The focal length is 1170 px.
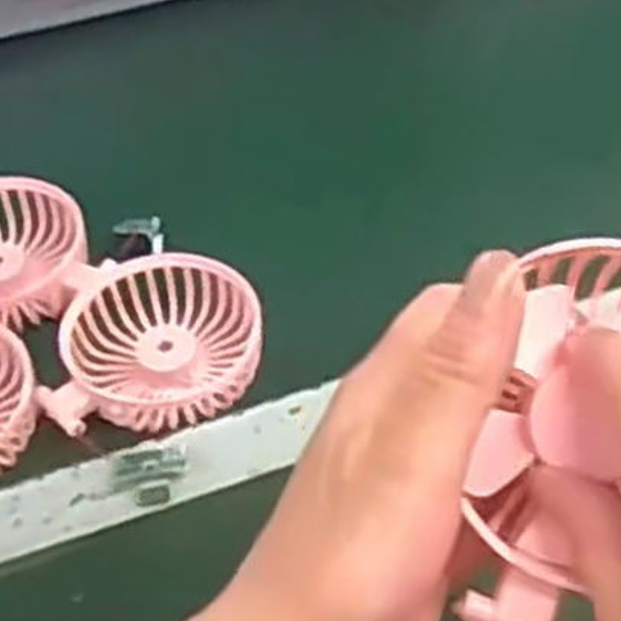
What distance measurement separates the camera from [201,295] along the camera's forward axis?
1.857ft

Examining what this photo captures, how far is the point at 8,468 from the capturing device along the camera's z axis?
517mm

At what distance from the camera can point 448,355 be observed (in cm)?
28.5

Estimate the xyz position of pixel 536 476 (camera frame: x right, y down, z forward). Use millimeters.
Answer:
(58, 43, 297)

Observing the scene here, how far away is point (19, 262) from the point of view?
0.596 m

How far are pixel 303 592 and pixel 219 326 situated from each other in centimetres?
29.6

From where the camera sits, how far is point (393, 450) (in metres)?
0.275

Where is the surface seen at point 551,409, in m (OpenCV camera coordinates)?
(0.062, 0.026, 0.300)

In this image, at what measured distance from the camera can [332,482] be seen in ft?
0.911

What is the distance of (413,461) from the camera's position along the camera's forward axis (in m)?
0.273

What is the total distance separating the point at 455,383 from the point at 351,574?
0.051 m

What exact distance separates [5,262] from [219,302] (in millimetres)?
115

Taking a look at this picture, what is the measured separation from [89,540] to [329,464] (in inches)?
9.52

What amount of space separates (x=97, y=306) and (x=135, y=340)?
2.6 centimetres

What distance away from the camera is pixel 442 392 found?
27.8cm

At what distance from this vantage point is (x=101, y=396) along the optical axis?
1.715 feet

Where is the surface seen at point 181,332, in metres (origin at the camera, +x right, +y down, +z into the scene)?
(-0.061, 0.011, 0.558)
